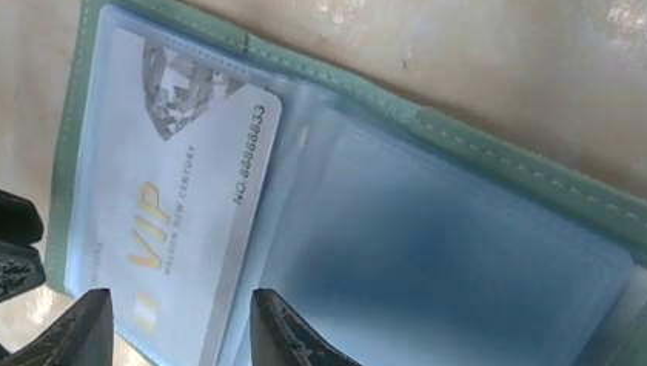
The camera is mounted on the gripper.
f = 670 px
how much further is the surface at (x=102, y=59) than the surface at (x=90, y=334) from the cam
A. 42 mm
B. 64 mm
B. 64 mm
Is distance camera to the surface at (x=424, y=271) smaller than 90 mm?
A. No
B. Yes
A. No
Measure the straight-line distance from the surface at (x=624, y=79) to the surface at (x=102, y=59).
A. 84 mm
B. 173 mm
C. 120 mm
C. 120 mm
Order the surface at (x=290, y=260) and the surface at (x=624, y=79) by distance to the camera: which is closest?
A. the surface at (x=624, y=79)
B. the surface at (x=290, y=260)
A. the surface at (x=624, y=79)
